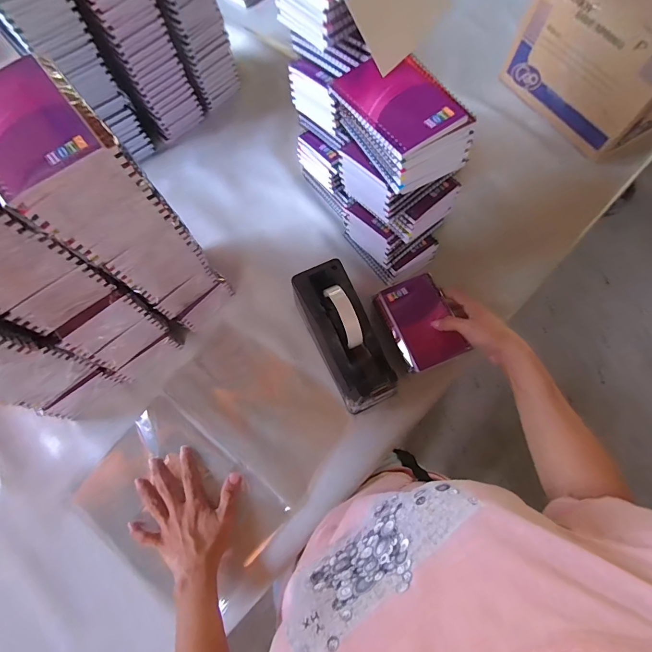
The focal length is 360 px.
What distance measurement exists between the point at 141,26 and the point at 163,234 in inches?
16.01

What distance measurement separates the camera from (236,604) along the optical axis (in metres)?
0.47

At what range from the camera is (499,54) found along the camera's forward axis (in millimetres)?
788

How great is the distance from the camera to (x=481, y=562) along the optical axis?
0.22 meters

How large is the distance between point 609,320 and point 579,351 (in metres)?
0.20

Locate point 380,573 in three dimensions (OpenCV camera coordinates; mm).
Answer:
(38, 174, 257)

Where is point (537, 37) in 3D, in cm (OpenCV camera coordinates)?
(38.1, -51.8, 65.4)

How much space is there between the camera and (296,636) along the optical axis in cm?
23.6

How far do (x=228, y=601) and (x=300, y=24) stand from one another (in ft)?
2.28

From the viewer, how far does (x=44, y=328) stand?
39.0 cm

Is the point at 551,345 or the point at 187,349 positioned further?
the point at 551,345

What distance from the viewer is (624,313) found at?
143.3 centimetres

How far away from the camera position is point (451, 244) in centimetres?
75.3

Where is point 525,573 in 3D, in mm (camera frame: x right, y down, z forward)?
(114, 141, 208)

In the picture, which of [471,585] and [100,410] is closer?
[471,585]

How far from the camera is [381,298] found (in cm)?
53.1

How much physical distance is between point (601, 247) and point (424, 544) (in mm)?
1638

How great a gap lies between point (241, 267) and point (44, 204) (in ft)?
1.08

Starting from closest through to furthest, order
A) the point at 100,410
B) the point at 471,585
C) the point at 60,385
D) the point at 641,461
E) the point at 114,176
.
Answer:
the point at 471,585
the point at 114,176
the point at 60,385
the point at 100,410
the point at 641,461

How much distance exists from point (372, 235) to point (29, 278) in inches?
15.81

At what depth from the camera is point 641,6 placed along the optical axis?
1.696 ft

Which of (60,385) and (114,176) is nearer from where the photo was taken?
(114,176)

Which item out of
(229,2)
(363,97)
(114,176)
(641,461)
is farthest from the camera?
(641,461)
